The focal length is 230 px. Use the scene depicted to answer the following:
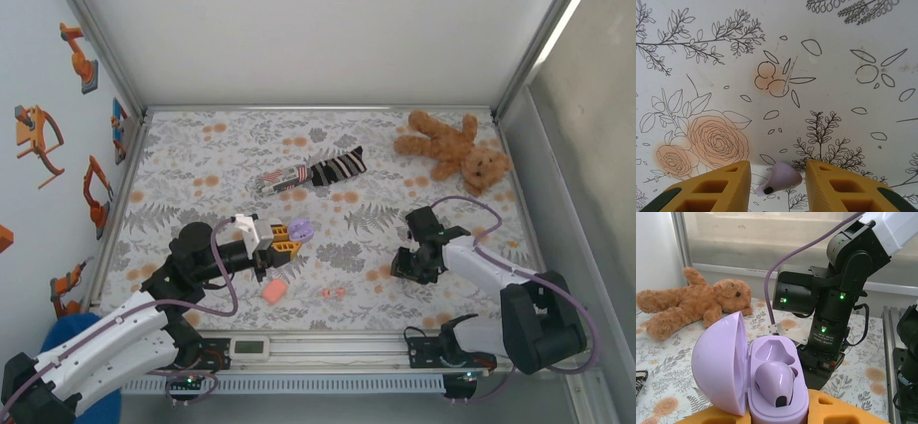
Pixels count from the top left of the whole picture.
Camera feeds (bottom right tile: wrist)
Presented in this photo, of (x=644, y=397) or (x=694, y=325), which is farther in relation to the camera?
(x=694, y=325)

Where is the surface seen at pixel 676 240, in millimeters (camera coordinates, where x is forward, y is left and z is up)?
(863, 384, 292)

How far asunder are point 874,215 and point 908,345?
0.230 m

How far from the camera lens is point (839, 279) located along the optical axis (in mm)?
307

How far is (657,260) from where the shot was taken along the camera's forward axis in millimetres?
806

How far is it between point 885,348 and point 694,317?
1.653 ft

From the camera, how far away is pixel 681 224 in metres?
0.819

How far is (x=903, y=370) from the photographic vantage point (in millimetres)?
437

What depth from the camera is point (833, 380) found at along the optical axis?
1.510 feet

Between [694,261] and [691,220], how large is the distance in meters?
0.166

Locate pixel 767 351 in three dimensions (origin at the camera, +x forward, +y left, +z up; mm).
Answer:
(103, 4, -15)

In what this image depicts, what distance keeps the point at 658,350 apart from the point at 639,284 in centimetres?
33.3

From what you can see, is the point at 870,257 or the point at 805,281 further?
the point at 805,281

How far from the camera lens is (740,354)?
84mm

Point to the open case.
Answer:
[716, 359]

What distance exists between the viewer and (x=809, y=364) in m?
0.364

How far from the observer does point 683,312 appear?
60.8 centimetres

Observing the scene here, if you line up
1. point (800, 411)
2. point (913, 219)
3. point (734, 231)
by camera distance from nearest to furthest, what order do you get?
1. point (800, 411)
2. point (913, 219)
3. point (734, 231)
